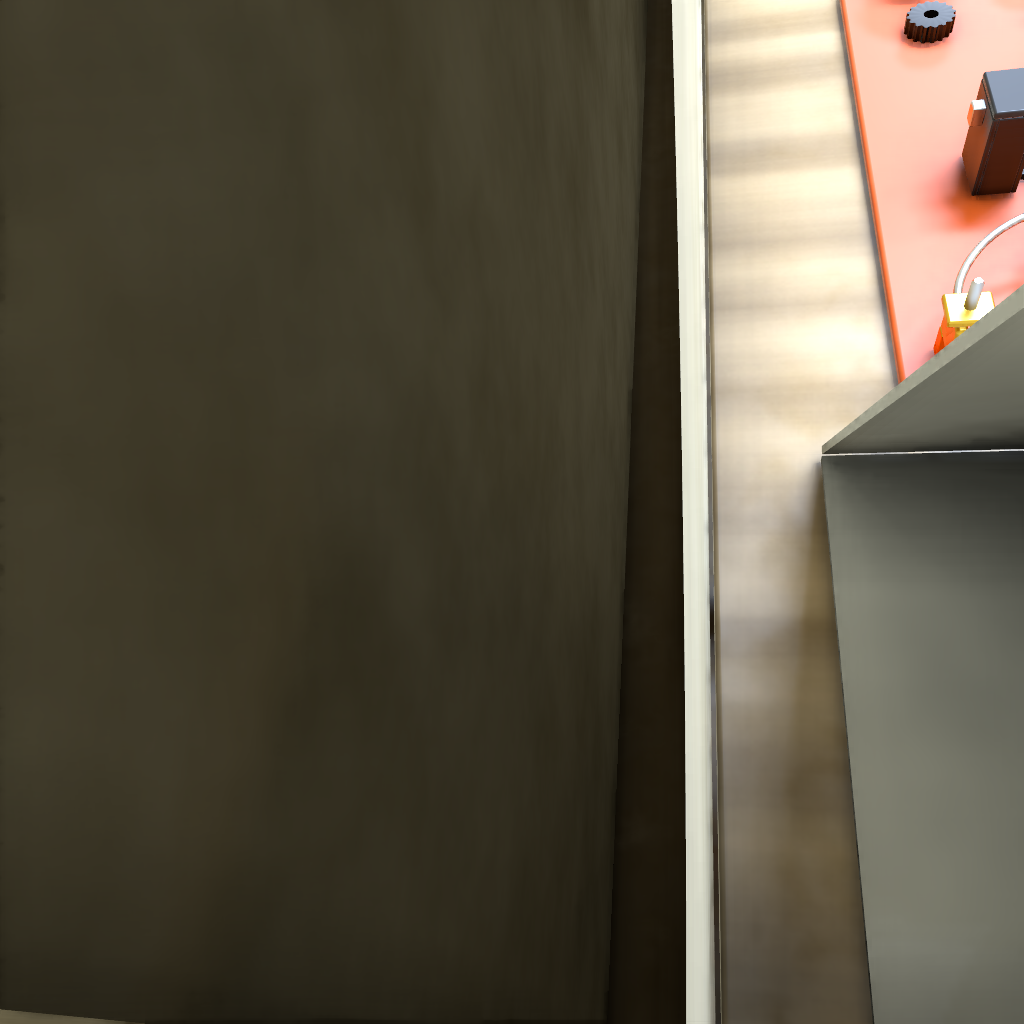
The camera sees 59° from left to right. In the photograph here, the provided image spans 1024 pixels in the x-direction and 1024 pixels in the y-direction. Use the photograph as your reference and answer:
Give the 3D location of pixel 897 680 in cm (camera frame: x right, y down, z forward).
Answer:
(12.0, 5.2, 28.1)

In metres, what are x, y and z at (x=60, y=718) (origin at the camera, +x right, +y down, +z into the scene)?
(-0.076, 0.035, 0.151)

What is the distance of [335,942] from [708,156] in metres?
0.369

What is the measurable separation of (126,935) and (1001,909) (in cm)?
21.9

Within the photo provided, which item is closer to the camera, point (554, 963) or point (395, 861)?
point (395, 861)

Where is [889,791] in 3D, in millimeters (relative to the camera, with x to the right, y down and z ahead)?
(111, 82, 264)

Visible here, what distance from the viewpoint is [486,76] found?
1.494 ft

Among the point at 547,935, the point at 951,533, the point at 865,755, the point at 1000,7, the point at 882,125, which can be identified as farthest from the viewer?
the point at 547,935

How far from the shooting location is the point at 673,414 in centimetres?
128.2

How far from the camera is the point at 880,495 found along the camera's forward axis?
315mm

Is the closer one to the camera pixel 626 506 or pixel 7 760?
pixel 7 760

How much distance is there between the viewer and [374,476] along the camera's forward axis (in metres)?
0.295

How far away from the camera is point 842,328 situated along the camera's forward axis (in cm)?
36.1

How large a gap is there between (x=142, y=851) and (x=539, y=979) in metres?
0.456

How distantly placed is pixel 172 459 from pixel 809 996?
0.704 ft

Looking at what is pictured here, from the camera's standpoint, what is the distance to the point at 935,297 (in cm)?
35.3

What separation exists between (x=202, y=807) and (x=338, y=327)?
14.0 centimetres

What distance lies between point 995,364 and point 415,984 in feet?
0.942

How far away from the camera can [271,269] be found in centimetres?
22.7

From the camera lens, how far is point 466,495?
40.7 centimetres

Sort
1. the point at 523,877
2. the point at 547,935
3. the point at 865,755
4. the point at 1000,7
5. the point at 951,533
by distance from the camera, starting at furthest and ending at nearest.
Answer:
the point at 547,935, the point at 523,877, the point at 1000,7, the point at 951,533, the point at 865,755

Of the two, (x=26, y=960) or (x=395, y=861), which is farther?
(x=395, y=861)

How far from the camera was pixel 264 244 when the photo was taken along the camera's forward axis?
0.223m
